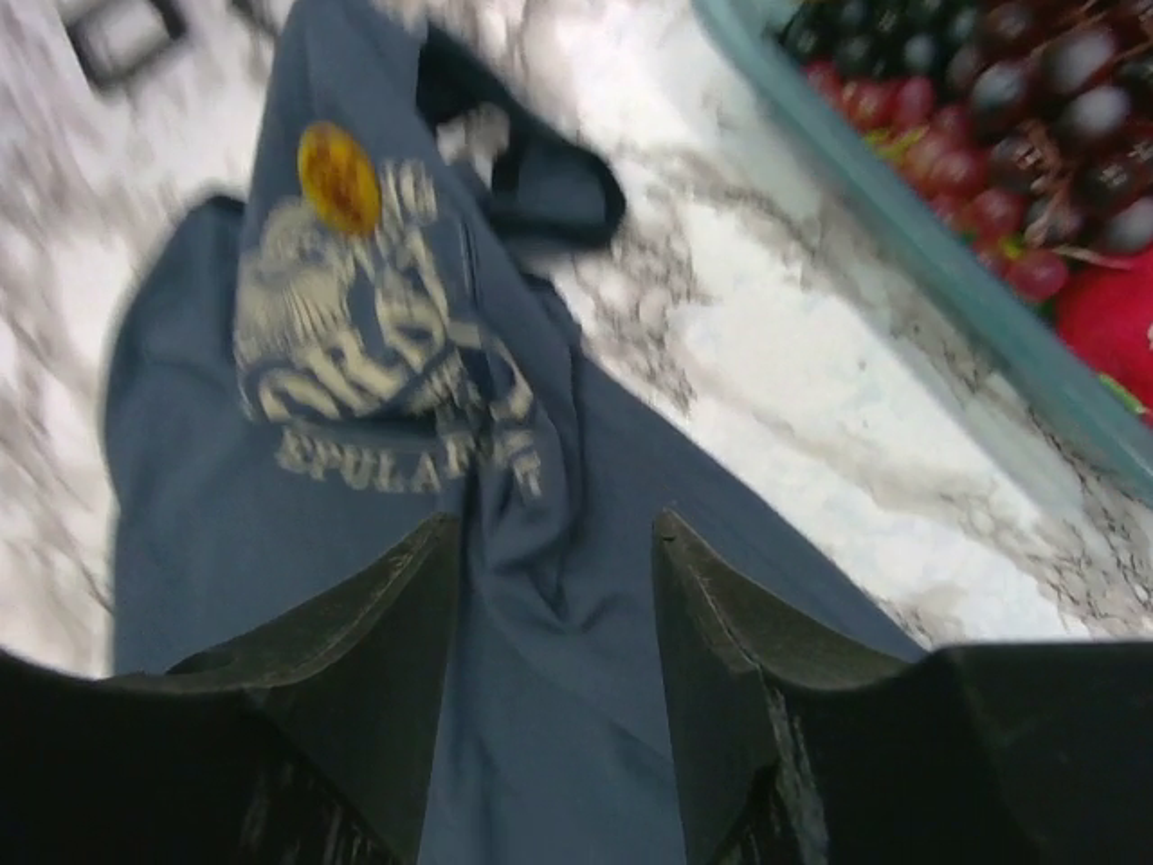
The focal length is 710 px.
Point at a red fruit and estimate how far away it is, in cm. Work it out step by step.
Pixel: (1038, 274)
Edges: (1021, 255), (1054, 293)
Size in the image = sqrt((1054 - 1021)^2 + (293 - 255)^2) = 50 px
True size ≈ 1.8 cm
Depth = focal length * true size / size in the image = 710 * 1.8 / 50 = 25.6 cm
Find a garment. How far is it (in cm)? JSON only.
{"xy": [350, 377], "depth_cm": 31.3}
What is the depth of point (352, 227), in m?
0.311
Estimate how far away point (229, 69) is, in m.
0.434
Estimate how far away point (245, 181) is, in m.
0.414
